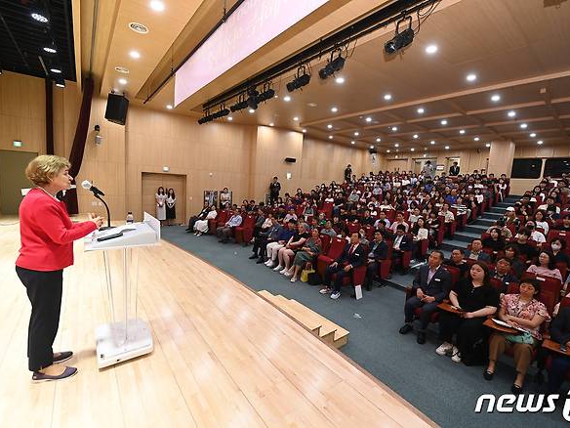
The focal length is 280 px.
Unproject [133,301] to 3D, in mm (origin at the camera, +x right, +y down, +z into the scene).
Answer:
(-1640, 947, 3021)

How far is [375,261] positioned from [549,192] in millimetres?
7352

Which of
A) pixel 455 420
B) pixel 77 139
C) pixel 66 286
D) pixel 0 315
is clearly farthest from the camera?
pixel 77 139

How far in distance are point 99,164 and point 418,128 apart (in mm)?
11280

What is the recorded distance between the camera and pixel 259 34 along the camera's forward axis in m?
2.99

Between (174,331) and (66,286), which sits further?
(66,286)

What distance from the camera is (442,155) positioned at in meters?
16.7

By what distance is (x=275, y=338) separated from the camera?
2.36m

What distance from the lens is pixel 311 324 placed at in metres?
2.90

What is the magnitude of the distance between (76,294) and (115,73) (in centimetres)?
531

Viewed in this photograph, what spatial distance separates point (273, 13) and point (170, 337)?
126 inches

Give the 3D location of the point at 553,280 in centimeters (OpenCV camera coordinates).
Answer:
(310, 77, 315)

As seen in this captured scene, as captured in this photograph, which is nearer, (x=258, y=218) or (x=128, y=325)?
(x=128, y=325)

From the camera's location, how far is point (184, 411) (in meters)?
1.59

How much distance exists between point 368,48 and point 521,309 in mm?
4419

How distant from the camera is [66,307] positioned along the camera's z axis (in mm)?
2793

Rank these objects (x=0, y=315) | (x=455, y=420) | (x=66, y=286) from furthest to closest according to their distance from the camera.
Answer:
(x=66, y=286), (x=0, y=315), (x=455, y=420)

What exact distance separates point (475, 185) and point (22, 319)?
11628 millimetres

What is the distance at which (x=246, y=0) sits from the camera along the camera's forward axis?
3372mm

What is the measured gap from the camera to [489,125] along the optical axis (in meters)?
9.78

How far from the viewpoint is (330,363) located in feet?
6.74

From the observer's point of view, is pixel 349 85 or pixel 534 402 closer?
pixel 534 402

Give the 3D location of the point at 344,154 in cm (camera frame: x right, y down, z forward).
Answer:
(338, -336, 1576)
